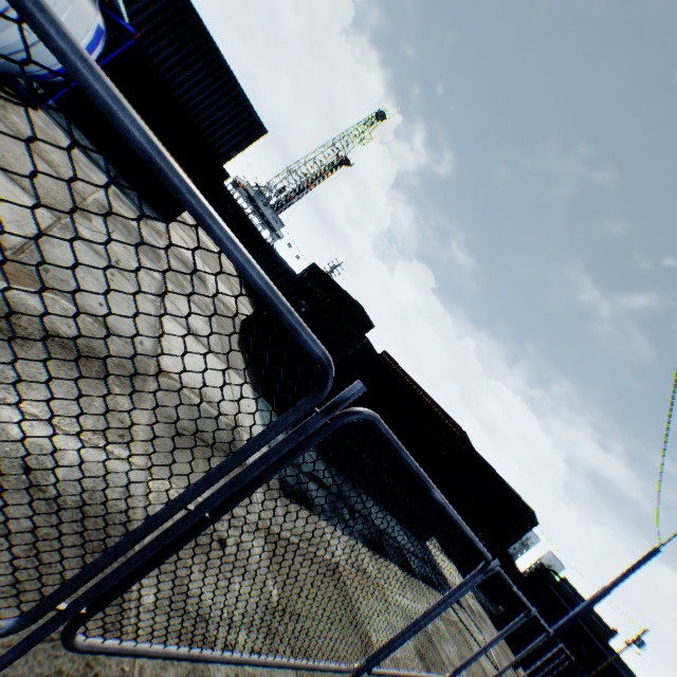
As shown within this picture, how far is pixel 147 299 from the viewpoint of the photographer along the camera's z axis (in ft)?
20.5

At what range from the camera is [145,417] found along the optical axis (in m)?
3.89

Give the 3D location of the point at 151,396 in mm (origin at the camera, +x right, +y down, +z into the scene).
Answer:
(-2364, 730, 4285)

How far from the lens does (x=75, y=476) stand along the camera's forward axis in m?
2.64

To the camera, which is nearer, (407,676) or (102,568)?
(102,568)

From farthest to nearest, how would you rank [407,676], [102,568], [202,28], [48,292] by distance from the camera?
[202,28], [407,676], [48,292], [102,568]

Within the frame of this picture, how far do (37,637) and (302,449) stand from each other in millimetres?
1539

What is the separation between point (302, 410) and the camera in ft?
5.27

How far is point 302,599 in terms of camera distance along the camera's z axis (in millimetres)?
4184

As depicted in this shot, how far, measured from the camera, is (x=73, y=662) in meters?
1.89

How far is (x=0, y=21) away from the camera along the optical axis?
421cm

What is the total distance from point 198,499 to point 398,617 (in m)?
5.34

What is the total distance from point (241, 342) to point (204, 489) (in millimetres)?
9224

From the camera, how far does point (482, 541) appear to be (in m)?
20.5

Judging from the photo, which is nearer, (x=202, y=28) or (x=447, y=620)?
(x=447, y=620)

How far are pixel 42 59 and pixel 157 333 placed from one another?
5298 mm

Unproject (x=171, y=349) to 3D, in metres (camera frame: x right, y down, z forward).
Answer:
(-2.82, 0.19, 5.73)

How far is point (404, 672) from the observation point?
190 inches

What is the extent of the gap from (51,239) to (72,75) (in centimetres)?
519

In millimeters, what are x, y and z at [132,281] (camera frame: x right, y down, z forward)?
(-3768, -1036, 6199)

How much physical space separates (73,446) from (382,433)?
2624 millimetres

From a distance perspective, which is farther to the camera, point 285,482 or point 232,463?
point 285,482

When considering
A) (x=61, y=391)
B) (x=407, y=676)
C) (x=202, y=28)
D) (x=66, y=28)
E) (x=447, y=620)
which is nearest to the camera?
(x=66, y=28)
